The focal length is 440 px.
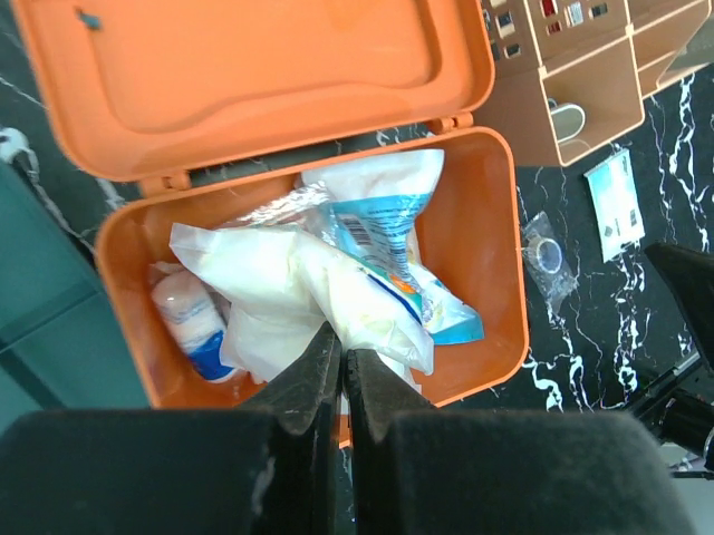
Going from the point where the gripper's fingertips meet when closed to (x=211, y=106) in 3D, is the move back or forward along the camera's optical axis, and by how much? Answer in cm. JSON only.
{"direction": "forward", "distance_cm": 6.6}

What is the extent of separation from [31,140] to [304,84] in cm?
17.9

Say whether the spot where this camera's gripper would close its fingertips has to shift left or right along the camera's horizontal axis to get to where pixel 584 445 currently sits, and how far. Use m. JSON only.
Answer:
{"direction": "right", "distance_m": 0.019}

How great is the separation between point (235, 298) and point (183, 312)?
118 mm

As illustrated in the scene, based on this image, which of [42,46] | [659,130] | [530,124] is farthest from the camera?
[659,130]

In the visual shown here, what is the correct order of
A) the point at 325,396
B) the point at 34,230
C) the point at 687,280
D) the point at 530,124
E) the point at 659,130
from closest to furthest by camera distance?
the point at 325,396 < the point at 687,280 < the point at 34,230 < the point at 530,124 < the point at 659,130

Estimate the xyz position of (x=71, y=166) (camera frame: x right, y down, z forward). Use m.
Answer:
(-0.178, -0.067, 0.279)

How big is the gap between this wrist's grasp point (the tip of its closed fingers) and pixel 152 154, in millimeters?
126

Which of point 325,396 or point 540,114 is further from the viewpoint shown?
point 540,114

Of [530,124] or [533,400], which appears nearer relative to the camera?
[530,124]

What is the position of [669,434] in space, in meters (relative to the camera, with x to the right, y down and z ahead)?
(0.395, 0.202, 0.532)

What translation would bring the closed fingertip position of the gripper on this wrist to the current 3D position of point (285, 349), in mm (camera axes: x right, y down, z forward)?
(-20, 8, 2)

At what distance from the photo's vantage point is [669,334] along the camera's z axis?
0.525 metres

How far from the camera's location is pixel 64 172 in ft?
0.911

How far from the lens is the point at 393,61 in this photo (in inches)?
9.55

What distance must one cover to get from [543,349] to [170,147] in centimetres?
40.8

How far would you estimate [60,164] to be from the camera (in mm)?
277

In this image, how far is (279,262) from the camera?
0.142 metres

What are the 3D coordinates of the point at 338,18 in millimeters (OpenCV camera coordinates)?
(-6, -138, 237)

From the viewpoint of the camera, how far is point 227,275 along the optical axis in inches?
5.75

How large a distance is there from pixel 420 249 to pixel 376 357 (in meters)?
0.270

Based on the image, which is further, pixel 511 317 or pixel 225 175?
pixel 511 317

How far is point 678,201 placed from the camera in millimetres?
480

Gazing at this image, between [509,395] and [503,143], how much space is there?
0.995ft

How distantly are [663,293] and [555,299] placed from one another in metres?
0.165

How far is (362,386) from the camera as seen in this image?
0.088 meters

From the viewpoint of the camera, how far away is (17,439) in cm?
3.2
